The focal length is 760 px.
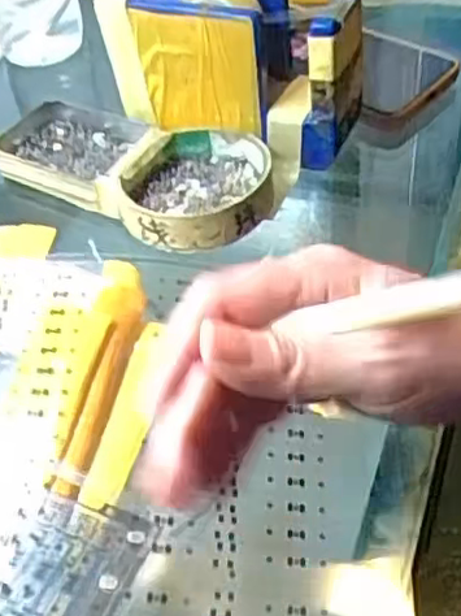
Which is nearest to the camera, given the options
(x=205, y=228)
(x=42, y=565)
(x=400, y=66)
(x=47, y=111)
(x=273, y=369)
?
(x=273, y=369)

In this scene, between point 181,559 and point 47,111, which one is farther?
point 47,111

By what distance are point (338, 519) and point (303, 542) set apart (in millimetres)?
18

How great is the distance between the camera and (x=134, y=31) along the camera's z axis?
44.6cm

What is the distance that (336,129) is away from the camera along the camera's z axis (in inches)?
17.23

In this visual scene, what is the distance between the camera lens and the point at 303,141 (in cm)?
44.4

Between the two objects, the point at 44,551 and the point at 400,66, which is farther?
the point at 400,66

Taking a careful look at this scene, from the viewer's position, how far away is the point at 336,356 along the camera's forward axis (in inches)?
9.13

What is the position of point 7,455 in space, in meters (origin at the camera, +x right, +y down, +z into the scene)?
(-0.084, 0.056, 0.283)

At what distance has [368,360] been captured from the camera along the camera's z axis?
23.0 cm

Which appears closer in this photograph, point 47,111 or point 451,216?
point 451,216

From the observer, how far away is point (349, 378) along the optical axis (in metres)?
0.230

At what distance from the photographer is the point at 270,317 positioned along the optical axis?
240 millimetres

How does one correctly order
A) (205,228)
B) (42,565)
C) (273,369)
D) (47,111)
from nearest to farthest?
1. (273,369)
2. (42,565)
3. (205,228)
4. (47,111)

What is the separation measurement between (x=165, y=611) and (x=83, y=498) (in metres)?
0.053

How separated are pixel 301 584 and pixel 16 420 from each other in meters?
0.126

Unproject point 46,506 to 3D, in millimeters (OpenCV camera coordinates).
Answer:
(-67, 72, 269)

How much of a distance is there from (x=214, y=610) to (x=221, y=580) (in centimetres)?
1.1

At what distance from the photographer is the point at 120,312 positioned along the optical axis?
342 mm

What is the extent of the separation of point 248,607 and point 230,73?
29.7 centimetres

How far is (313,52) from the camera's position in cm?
40.0

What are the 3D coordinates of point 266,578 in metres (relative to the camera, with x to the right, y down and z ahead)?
(0.013, 0.097, 0.261)

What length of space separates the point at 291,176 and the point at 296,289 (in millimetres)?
227
